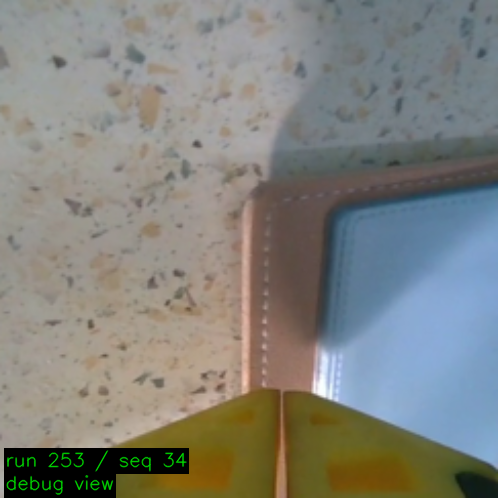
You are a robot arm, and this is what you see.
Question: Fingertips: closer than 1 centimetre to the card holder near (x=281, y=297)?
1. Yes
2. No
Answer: 2

